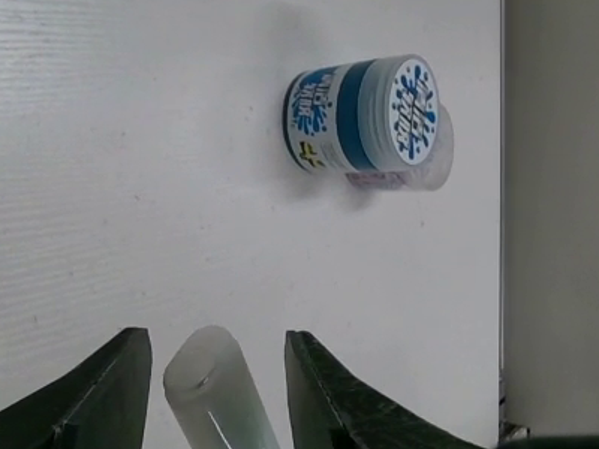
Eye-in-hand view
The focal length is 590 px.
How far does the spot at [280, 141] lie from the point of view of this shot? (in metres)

0.359

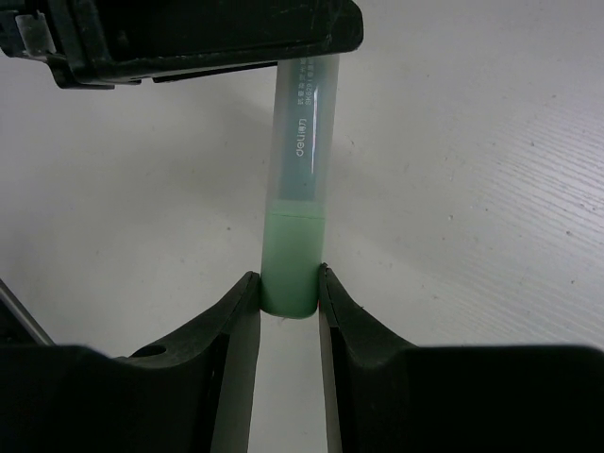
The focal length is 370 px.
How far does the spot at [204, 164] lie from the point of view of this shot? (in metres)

0.326

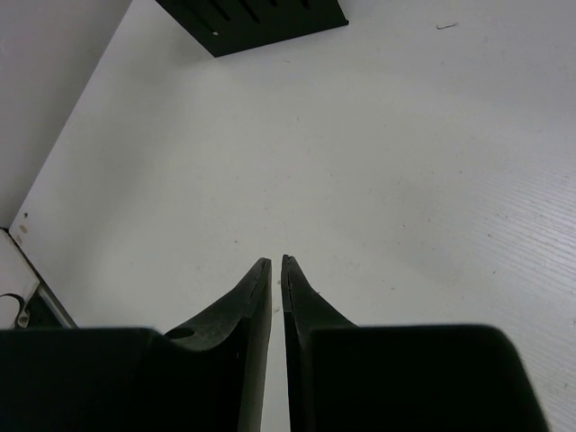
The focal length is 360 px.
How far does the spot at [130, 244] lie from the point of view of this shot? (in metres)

0.455

